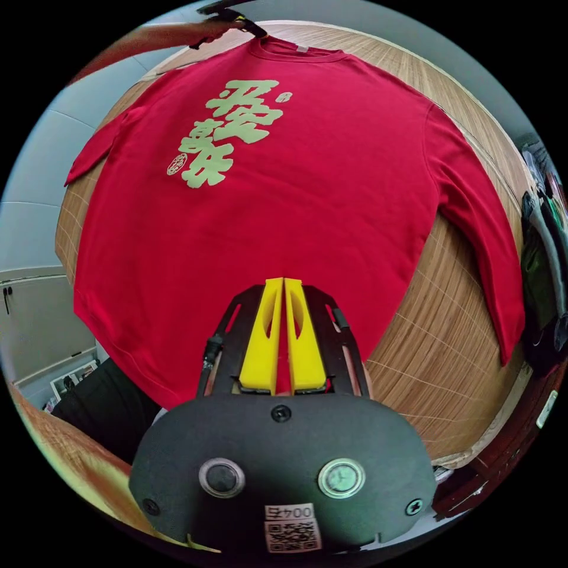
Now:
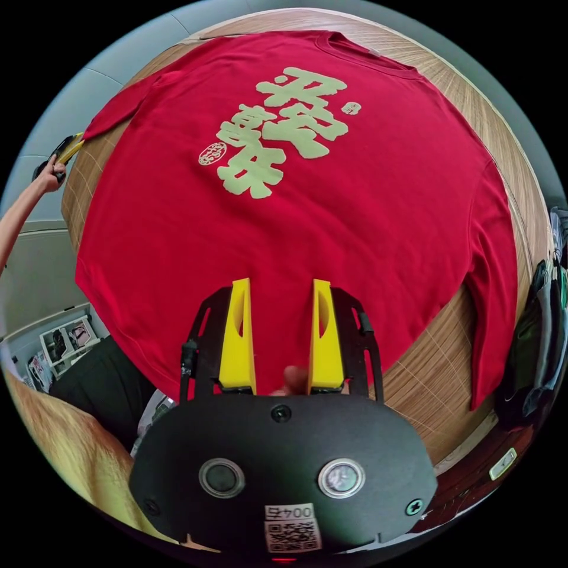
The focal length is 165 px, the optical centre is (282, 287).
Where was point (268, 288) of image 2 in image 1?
[237, 260]
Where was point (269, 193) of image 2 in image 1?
[223, 178]
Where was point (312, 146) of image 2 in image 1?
[254, 133]
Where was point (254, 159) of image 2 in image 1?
[209, 157]
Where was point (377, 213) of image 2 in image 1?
[324, 169]
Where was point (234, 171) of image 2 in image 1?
[194, 171]
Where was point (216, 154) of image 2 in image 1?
[179, 163]
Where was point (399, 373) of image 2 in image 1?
[408, 330]
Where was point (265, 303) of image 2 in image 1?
[237, 277]
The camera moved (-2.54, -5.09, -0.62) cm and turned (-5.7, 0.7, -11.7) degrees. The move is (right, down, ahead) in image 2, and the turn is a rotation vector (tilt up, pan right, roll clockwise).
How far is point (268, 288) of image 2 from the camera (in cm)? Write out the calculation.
Match in image 1: (237, 260)
Lens distortion: small
Corrected for the turn = (237, 260) rotated by (5.7, -0.7, 11.7) degrees = (242, 234)
Parallax in y = 234 - 288 = -54 px
Pixels from centre = 234 - 287 = -53 px
Depth = (focal length * move down - pixels from centre * move ahead) / parallax = (165 * (-5.09) - (-53) * (-0.62)) / (-54) = (-839.85 - 32.86) / (-54) = -872.71 / (-54) = 16.2 cm
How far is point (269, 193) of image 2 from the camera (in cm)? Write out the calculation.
Match in image 1: (223, 178)
Lens distortion: too large to triangulate
Depth by eye ~ 14.1 cm
